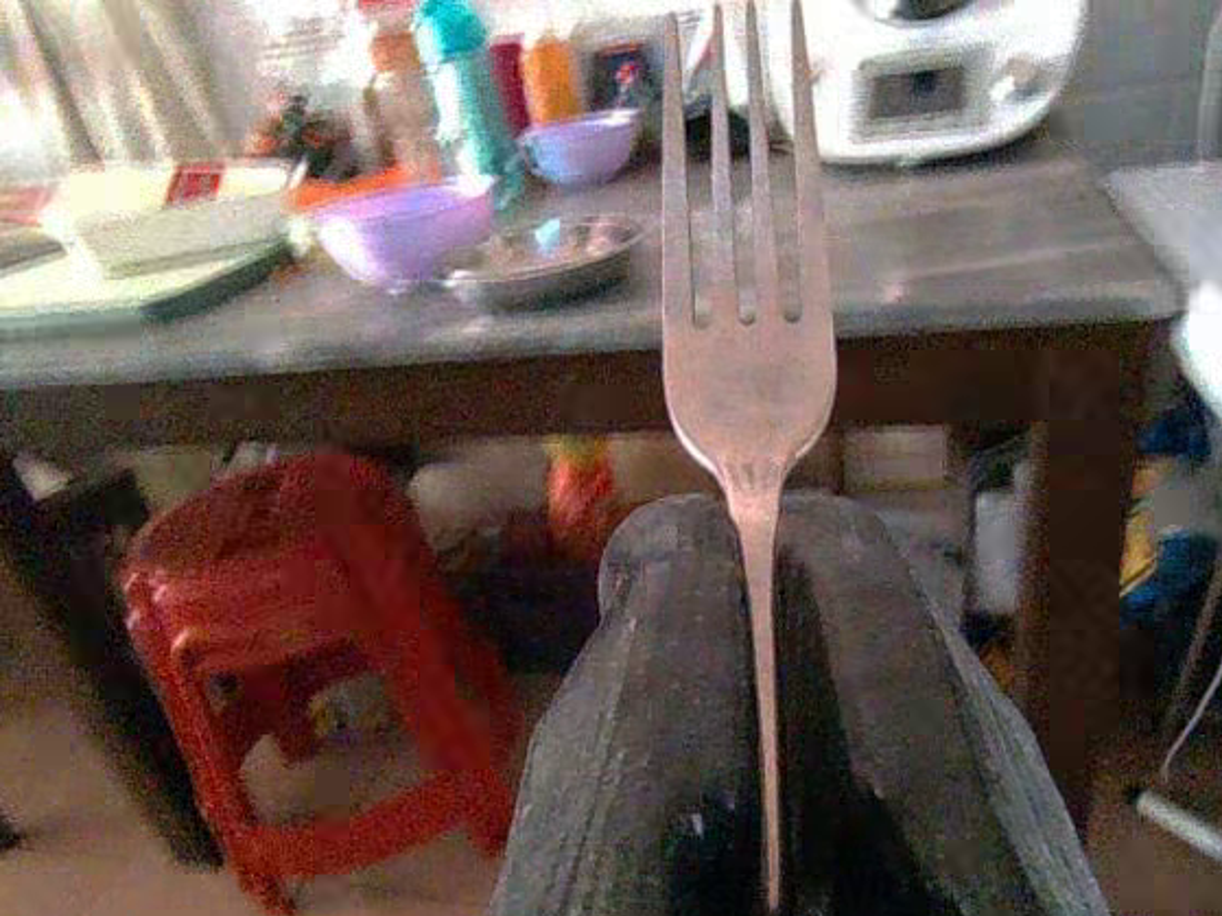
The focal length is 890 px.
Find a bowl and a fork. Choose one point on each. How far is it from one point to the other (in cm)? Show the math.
Bowl: at (580, 151), depth ≈ 99.6 cm
Fork: at (750, 381), depth ≈ 11.0 cm
Gap across the image ≈ 41.4 cm
Depth gap = 99.6 - 11.0 = 88.6 cm
Total distance = √(gap across the image² + depth gap²) = √(41.4² + 88.6²) = 97.8 cm
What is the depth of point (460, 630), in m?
1.13
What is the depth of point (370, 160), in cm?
118.1
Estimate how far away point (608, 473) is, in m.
1.23
